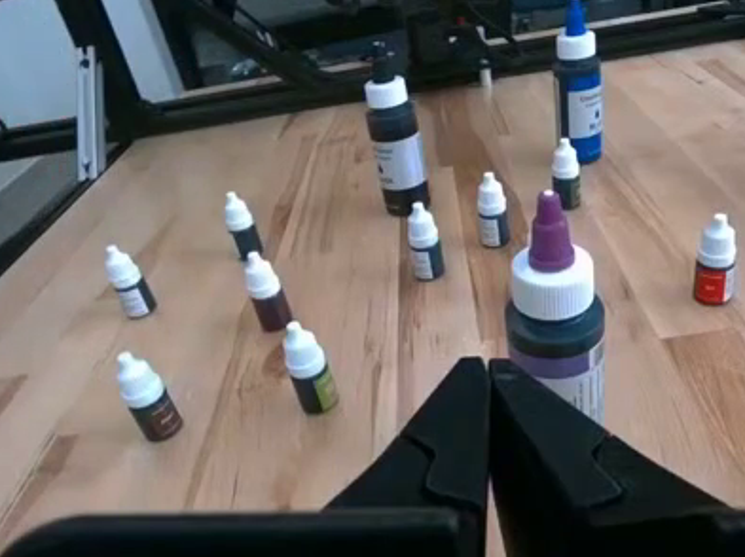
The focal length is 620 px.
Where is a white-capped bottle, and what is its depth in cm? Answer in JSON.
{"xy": [139, 302], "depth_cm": 38.7}
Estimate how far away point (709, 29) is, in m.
0.685
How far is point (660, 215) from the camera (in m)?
0.400
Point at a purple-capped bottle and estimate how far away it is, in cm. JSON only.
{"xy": [556, 309], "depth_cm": 19.8}
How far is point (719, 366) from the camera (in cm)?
28.2
